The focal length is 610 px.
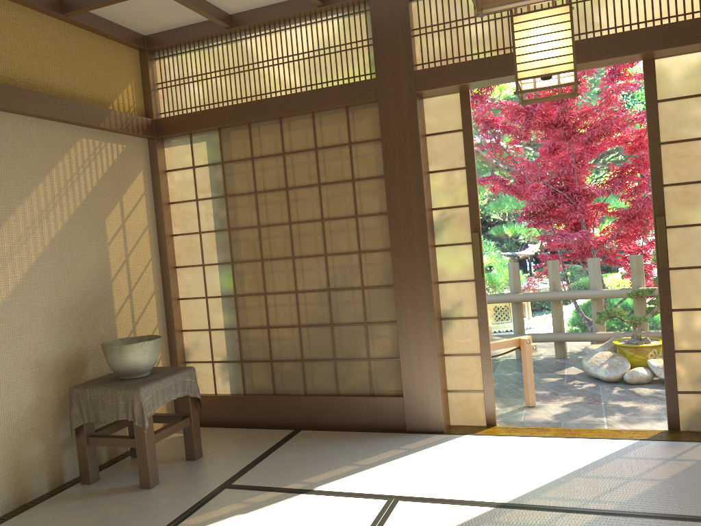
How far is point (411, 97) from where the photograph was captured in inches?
154

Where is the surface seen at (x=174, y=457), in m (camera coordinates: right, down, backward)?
(-1.14, 1.27, -3.96)

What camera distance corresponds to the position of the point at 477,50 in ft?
12.6

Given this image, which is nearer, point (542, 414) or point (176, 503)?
point (176, 503)

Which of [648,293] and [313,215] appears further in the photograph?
[648,293]

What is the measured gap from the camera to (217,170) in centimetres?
456

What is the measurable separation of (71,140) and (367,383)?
255 centimetres

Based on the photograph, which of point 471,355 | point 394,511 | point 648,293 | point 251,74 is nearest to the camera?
point 394,511

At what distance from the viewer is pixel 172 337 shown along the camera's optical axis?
469 cm

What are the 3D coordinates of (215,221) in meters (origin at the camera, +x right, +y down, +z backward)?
(-1.02, -0.31, -4.59)

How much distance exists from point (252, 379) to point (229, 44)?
2.49 m

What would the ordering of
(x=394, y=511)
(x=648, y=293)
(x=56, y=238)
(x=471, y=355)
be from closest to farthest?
1. (x=394, y=511)
2. (x=56, y=238)
3. (x=471, y=355)
4. (x=648, y=293)

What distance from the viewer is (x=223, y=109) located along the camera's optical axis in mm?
4406

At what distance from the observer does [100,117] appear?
4.10m

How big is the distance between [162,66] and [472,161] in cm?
249

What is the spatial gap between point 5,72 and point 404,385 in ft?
10.1

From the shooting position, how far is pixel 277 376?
4.50 metres

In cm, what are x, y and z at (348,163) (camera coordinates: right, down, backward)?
(-1, -69, -419)

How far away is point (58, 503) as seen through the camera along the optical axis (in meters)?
3.38

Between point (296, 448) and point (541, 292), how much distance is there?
3452 millimetres

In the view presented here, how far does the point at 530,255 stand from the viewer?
981 centimetres

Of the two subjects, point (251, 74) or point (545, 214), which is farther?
point (545, 214)

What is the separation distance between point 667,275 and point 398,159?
1.78 meters
